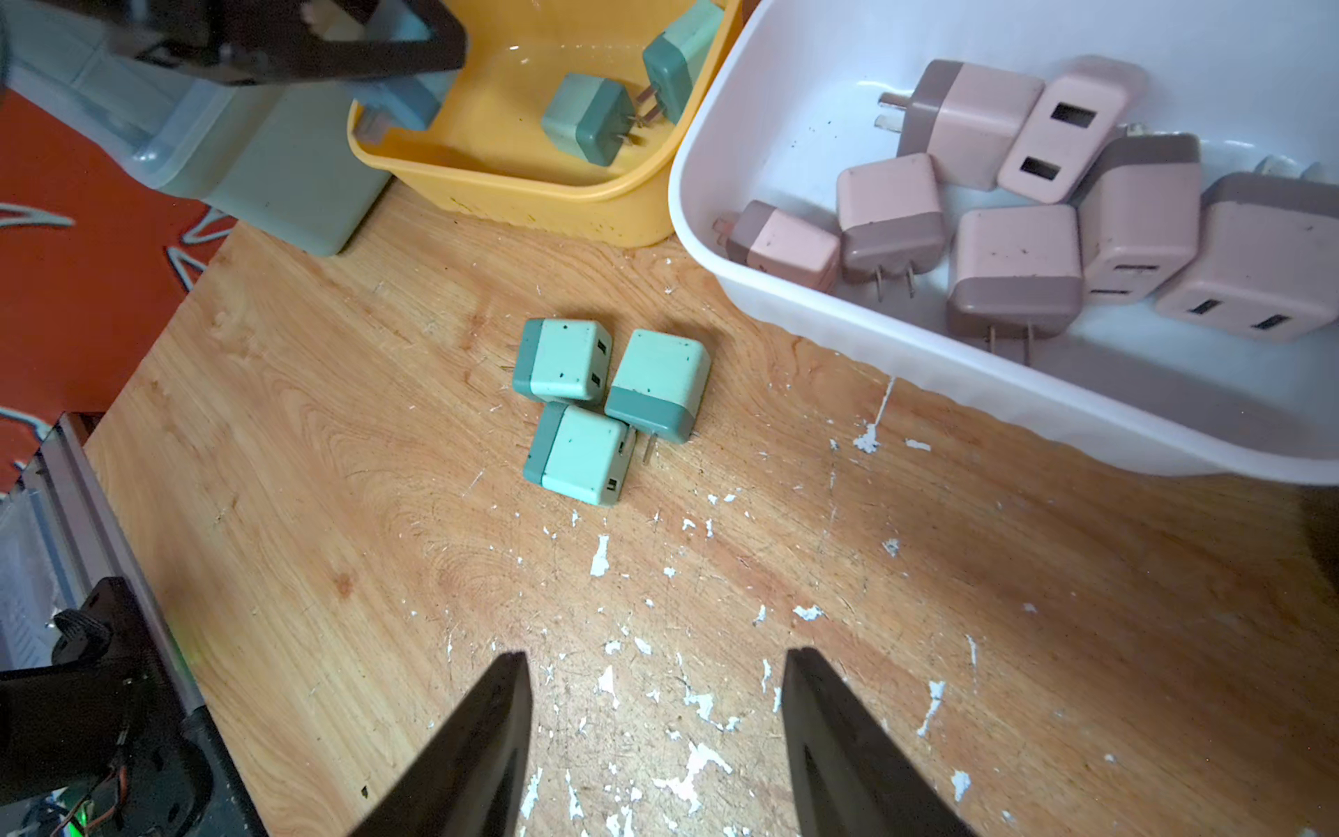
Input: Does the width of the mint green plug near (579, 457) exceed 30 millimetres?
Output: Yep.
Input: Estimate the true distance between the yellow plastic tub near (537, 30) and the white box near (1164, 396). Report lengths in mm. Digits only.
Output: 417
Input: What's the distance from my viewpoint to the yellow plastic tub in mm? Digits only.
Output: 346
